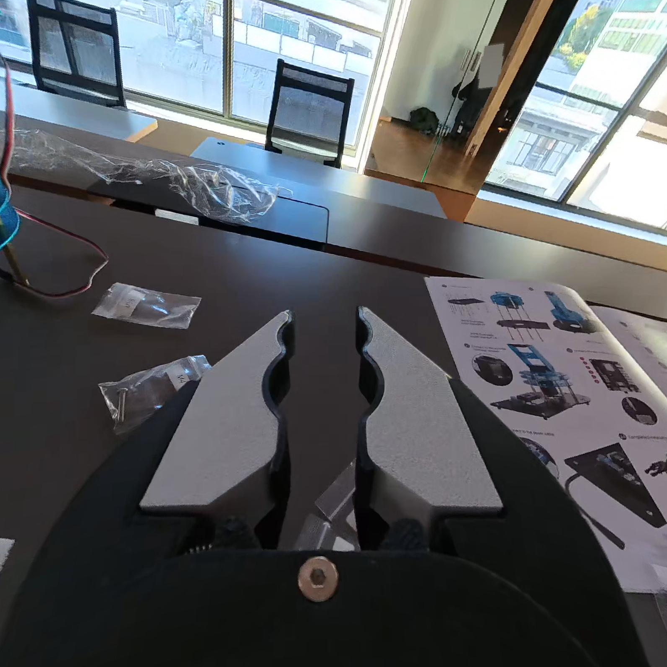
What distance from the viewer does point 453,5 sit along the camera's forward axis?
2072 millimetres

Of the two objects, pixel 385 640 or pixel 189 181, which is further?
pixel 189 181

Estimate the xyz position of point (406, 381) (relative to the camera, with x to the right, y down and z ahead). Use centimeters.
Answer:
(2.0, 1.3, 9.4)

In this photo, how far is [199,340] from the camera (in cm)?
24.3

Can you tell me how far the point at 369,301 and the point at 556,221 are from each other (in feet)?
12.550

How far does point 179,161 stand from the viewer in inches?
17.59

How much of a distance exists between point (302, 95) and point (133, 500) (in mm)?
2370

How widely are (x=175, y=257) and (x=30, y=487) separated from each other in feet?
0.674

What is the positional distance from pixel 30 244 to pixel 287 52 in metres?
3.274

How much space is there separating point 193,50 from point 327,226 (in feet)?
10.896

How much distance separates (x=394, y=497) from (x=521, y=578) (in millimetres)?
23

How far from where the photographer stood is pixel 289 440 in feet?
0.664

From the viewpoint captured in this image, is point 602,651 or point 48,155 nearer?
point 602,651

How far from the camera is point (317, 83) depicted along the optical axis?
1953mm

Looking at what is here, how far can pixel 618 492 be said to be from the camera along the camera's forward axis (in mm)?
226

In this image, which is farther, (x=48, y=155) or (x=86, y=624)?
(x=48, y=155)

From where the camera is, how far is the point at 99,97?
1.940 meters

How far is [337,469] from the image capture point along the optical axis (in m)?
0.196

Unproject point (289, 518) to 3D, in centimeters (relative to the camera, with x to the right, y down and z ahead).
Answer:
(-2.3, 9.6, 17.1)

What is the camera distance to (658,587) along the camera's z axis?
0.189 m

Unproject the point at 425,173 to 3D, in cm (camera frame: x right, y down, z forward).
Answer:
(71.7, -125.2, 269.4)
